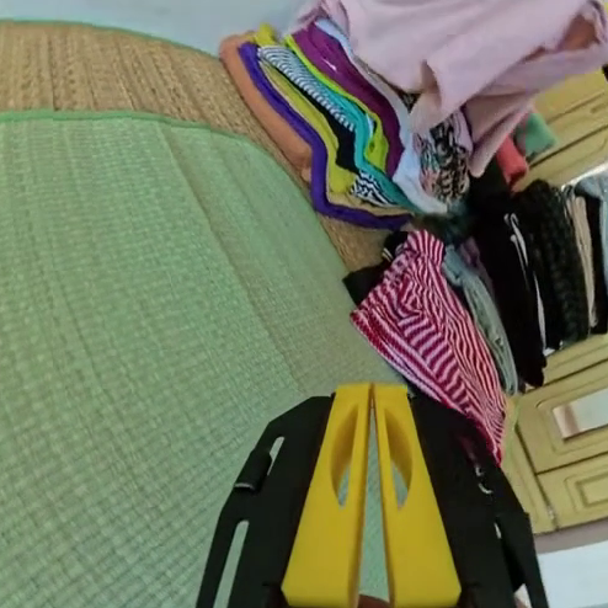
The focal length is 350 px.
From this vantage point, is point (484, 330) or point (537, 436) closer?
point (484, 330)

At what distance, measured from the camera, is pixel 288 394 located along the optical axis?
1.235ft

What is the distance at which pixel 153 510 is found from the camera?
221mm

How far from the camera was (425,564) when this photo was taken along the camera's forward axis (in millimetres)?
52

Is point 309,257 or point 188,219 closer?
point 188,219

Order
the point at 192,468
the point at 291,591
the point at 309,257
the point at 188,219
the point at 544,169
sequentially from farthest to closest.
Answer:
the point at 544,169 → the point at 309,257 → the point at 188,219 → the point at 192,468 → the point at 291,591

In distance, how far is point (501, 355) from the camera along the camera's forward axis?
889mm

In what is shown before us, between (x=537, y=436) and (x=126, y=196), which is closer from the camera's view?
(x=126, y=196)

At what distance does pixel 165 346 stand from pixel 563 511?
198.6cm

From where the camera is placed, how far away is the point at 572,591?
110.0cm

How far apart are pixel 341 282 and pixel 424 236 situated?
0.251 meters

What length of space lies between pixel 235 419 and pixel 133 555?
0.153m

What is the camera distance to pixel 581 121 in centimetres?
102.2

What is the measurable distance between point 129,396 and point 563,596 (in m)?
2.467

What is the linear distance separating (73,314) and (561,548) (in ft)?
7.116

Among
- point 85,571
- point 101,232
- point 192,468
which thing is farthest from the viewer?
point 101,232

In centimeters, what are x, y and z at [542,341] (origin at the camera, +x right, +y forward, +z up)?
(69.8, 86.8, -7.8)

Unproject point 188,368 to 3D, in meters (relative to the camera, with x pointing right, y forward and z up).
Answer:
(-0.108, 0.314, -0.055)

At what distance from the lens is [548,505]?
127.4cm

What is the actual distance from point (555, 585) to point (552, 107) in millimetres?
2498

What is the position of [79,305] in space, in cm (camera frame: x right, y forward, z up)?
(-19.2, 27.2, 0.9)

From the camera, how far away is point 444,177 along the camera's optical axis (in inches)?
25.05

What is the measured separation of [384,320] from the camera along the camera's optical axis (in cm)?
54.3
